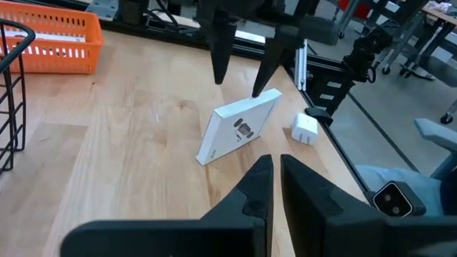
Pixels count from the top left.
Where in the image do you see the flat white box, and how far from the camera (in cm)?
(x=236, y=127), 31.7cm
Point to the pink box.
not in the image
